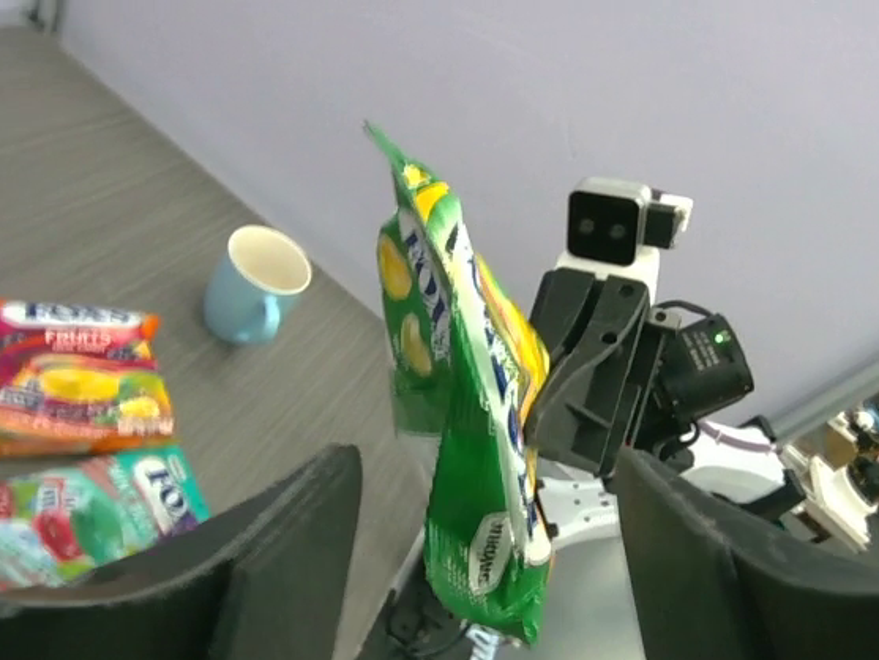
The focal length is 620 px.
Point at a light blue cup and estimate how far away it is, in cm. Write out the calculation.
Location: (261, 281)
Edges: (229, 342), (282, 234)
Span in pixels = √((282 - 229)² + (342 - 234)²) = 120 px
True span ≈ 12.0 cm
Depth = focal length × true span / span in pixels = 620 × 12.0 / 120 = 62.0 cm
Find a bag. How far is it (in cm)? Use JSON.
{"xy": [460, 411], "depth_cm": 14.2}
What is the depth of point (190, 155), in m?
0.791
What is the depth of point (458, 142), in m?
0.706
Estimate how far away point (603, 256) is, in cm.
34.4
